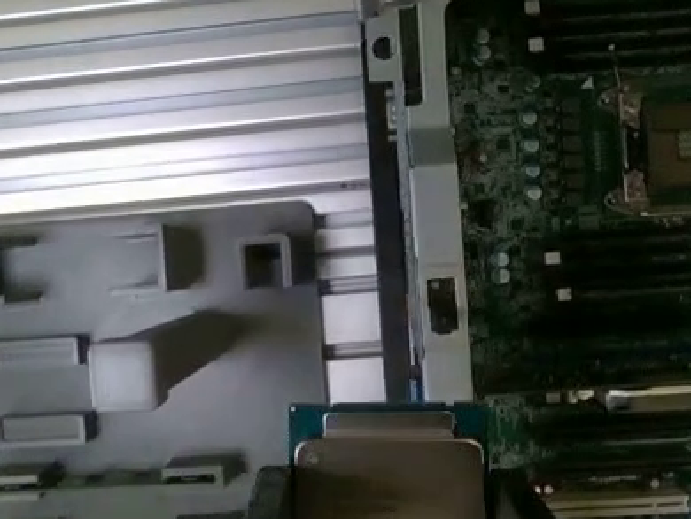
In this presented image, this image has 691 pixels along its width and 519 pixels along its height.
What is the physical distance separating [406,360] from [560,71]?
18.3 centimetres

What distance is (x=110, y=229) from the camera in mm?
413

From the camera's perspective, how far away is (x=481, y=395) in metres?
0.40

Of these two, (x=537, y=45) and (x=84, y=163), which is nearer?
(x=537, y=45)

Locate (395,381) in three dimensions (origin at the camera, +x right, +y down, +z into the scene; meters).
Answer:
(0.029, 0.070, 0.398)

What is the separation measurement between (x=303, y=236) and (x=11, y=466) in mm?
224

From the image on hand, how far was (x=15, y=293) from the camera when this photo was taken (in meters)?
0.41

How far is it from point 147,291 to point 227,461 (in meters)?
0.11

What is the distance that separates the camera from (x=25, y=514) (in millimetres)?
414

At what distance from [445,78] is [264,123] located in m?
0.18

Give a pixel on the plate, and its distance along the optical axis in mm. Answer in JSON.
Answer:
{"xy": [130, 374], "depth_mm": 273}

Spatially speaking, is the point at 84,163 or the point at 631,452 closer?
the point at 631,452

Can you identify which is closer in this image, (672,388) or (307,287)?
(672,388)

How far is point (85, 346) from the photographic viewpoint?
41.4 centimetres

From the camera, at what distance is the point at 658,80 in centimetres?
38.9

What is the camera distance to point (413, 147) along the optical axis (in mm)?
251

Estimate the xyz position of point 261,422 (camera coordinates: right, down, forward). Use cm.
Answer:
(-5.0, 9.7, 41.2)

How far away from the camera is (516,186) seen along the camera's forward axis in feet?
1.30
